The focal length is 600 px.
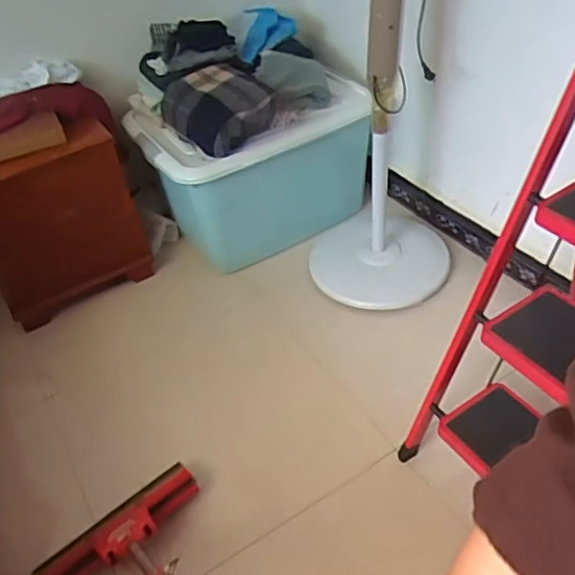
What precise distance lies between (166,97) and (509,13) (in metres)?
0.84

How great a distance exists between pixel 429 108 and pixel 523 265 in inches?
17.72

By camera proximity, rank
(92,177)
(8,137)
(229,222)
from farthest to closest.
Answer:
(229,222), (92,177), (8,137)

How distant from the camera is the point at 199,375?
4.995ft

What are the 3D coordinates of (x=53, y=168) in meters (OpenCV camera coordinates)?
(-0.558, -0.284, 1.424)

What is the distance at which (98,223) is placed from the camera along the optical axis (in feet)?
5.17

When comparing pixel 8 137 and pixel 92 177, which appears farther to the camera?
pixel 92 177

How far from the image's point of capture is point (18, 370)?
4.985 ft

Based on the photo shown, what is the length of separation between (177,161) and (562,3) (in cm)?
98.5

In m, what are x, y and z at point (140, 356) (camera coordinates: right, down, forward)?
(-0.388, 0.182, 1.573)

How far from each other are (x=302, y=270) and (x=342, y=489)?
647 millimetres

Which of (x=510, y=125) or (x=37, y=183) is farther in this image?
(x=510, y=125)

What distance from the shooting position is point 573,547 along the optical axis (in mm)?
263

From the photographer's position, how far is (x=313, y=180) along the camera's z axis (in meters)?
1.80

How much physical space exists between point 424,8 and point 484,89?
310 millimetres

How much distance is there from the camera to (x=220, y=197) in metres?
1.63

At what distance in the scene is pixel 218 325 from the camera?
1.60 m

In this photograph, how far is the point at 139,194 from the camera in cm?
174.6

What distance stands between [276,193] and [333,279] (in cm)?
33.3

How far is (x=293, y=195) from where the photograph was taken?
182.1 cm

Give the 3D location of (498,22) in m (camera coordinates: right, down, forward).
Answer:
(0.471, -0.593, 1.327)

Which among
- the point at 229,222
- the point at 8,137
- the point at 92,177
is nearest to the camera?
the point at 8,137
